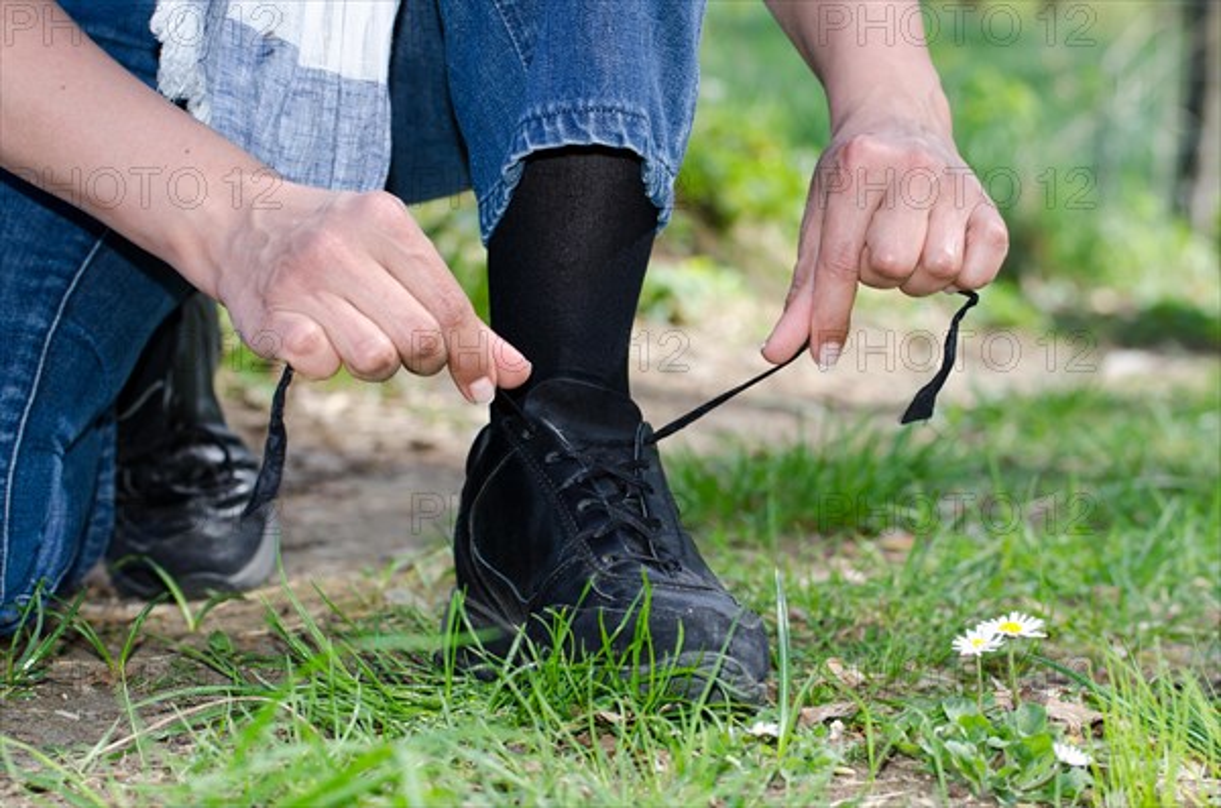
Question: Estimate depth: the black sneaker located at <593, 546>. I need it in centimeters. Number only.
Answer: 119.4

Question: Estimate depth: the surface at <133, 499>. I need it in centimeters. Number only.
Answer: 154.8

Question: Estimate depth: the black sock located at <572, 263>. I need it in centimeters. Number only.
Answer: 120.4

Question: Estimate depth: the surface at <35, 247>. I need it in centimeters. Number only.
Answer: 129.6

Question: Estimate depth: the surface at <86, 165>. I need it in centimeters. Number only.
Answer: 105.5

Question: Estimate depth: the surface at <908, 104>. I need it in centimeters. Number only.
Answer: 120.5

